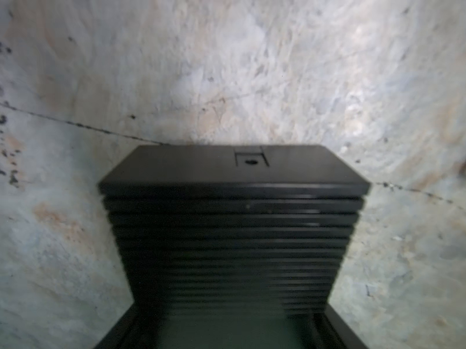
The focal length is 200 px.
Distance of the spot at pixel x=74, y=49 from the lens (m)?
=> About 0.065 metres from the camera.
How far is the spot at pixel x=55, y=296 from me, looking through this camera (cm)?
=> It's 11.6 centimetres away.
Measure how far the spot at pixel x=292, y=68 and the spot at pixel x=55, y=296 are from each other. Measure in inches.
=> I'd say 6.8 inches.
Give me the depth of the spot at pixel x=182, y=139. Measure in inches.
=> Roughly 2.9 inches from the viewpoint.
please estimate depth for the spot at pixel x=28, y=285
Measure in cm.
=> The depth is 11.4 centimetres.
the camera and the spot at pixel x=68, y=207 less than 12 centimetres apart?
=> Yes
